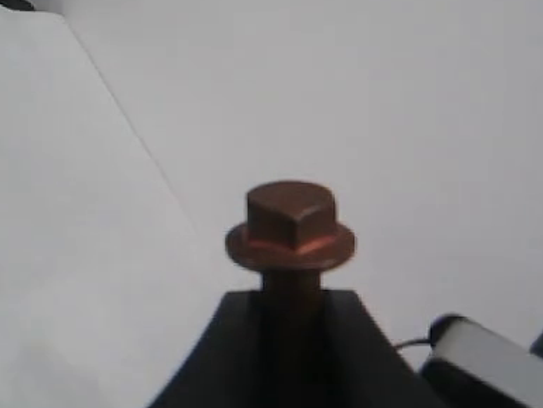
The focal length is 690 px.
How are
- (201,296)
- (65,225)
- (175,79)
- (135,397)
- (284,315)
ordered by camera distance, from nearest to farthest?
1. (284,315)
2. (135,397)
3. (65,225)
4. (201,296)
5. (175,79)

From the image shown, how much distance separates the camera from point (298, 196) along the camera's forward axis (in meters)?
0.106

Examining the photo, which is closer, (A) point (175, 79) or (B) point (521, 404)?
(B) point (521, 404)

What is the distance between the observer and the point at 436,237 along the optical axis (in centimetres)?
71.3

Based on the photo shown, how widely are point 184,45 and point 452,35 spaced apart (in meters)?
0.288

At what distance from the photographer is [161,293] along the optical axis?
2.019 feet

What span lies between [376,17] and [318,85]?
0.300 ft

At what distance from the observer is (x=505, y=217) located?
2.282 ft

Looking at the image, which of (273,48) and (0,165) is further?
(273,48)

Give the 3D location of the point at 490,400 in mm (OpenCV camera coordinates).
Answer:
(53, 47, 173)

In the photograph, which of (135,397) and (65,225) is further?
(65,225)

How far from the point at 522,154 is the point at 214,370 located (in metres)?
0.651

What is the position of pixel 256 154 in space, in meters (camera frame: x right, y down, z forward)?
(-0.016, -0.054, 0.751)

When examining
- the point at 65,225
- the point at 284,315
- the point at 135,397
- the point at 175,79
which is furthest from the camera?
the point at 175,79

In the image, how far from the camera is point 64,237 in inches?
21.13

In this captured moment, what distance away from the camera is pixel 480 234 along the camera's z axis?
70.3cm

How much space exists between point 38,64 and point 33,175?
7.10 inches

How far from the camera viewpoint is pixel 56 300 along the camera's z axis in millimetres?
480

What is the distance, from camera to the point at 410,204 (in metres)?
0.716

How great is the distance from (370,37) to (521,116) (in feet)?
0.557

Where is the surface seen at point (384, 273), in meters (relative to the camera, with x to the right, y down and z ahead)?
(0.118, 0.072, 0.729)

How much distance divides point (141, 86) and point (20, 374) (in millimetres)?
435

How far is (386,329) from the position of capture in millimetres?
735
